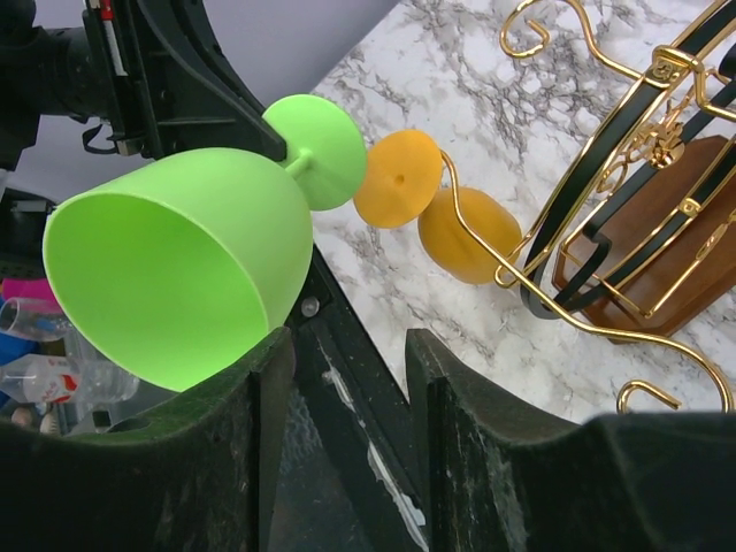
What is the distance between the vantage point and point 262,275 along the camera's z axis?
0.465 ft

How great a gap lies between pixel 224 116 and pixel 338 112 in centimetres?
7.0

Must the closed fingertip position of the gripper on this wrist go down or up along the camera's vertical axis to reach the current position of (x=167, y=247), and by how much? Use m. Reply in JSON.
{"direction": "up", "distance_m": 0.030}

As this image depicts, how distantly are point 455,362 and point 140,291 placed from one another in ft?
0.43

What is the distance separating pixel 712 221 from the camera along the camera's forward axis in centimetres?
42.1

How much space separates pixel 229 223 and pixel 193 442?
0.09 meters

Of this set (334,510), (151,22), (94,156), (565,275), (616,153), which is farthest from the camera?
(94,156)

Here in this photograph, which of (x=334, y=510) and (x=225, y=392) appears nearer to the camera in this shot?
(x=225, y=392)

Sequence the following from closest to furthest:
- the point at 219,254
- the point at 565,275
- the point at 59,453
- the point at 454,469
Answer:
the point at 59,453
the point at 454,469
the point at 219,254
the point at 565,275

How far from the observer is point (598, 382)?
0.45 m

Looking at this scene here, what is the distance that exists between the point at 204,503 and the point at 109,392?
0.82m

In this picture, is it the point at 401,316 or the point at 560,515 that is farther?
the point at 401,316

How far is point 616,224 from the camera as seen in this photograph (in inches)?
18.19

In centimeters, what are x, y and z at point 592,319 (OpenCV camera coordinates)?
(22.6, 4.2, 45.7)

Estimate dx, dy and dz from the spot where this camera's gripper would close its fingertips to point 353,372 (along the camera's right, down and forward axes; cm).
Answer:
(-1.5, 10.3, 43.9)

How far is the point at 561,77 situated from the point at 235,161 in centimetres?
51.7

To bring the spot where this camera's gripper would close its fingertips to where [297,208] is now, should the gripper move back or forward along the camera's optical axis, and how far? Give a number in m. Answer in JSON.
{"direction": "forward", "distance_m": 0.030}

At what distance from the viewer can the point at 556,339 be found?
0.48 metres

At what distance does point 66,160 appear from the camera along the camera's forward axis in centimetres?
69.2

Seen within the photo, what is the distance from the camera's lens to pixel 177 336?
0.18 meters

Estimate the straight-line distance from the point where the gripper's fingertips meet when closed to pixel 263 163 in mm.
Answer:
80

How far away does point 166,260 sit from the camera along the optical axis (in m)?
0.18

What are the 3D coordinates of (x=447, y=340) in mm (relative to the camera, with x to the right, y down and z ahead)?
(92, 74, 536)

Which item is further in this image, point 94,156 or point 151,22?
point 94,156

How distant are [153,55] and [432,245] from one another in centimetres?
24.5

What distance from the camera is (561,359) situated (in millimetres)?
471

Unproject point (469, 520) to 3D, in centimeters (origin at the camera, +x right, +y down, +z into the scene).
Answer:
(1.5, 3.6, 6.6)
